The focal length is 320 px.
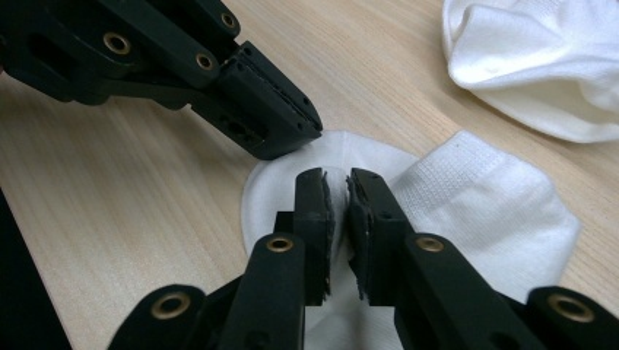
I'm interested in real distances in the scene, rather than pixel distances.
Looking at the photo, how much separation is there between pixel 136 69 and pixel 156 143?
6.2cm

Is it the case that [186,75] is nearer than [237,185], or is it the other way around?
[186,75]

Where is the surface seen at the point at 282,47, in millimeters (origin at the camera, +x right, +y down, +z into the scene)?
(-13, -65, 161)

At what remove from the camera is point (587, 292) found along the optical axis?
0.347 feet

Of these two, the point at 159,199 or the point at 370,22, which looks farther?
the point at 370,22

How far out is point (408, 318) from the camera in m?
0.07

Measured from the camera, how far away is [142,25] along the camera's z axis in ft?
0.24

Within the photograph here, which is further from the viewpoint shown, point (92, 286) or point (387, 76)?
point (387, 76)

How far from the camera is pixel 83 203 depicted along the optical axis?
0.398ft

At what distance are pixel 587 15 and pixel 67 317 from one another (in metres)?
0.24

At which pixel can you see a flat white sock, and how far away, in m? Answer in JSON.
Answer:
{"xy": [475, 212], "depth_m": 0.094}

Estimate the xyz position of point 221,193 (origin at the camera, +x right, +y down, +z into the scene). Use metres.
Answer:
(-0.034, 0.007, 0.123)

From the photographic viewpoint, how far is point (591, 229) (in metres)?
0.12

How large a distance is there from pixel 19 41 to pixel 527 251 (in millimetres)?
144

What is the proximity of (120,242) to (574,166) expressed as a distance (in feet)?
0.59

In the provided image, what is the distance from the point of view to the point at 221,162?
0.13 meters

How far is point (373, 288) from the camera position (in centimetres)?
7.2

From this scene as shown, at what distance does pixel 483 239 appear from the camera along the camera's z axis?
9.7 centimetres
